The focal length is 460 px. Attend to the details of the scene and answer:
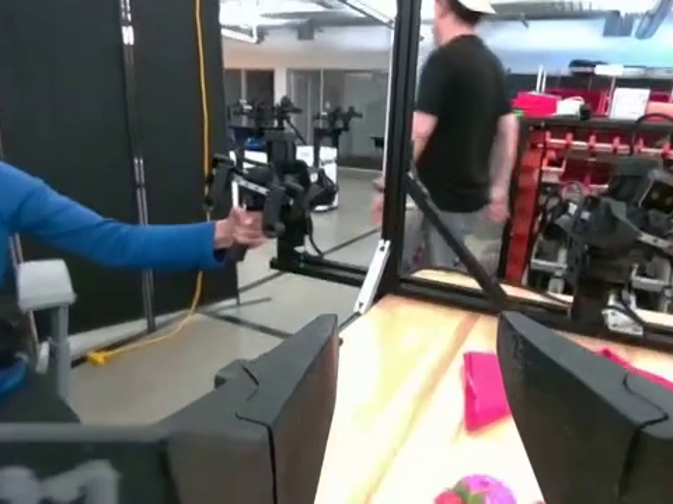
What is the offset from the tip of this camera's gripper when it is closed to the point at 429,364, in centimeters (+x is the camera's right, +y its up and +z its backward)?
(11.3, -14.0, -51.9)

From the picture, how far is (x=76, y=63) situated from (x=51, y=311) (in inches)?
61.96

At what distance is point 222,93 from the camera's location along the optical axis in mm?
2594

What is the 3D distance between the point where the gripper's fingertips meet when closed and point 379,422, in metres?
0.436

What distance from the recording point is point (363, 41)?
480.7 cm

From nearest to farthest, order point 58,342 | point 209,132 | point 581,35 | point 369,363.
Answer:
point 369,363 < point 58,342 < point 209,132 < point 581,35

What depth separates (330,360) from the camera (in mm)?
92

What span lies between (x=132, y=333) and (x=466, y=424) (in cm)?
228.3

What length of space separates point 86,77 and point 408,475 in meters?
2.382

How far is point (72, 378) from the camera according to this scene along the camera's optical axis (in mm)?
2018

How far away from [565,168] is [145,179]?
2.170 metres

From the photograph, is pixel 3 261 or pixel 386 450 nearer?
pixel 386 450

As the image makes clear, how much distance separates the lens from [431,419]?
512 mm

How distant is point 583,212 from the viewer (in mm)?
579

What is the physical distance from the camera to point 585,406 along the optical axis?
6.5 cm

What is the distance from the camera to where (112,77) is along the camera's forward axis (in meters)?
2.256

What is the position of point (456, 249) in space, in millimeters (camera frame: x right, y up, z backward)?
(216, 4, -793)

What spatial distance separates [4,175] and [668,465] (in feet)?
3.330

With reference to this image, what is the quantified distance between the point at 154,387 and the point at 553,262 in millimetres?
1946

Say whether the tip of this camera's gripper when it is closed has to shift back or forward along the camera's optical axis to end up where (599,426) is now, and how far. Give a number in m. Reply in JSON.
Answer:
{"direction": "back", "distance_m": 0.046}

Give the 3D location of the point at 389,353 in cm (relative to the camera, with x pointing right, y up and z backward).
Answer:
(7.8, -14.8, -65.5)

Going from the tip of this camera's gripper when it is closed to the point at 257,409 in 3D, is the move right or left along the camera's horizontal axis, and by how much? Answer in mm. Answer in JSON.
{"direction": "left", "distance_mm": 30}

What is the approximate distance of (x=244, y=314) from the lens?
8.892 ft

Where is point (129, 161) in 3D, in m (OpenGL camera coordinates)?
(-1.044, 0.460, -2.379)

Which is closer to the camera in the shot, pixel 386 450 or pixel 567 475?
pixel 567 475

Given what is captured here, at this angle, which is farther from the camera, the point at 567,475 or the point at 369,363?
the point at 369,363

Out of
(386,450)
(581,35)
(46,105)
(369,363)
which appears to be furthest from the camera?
(581,35)
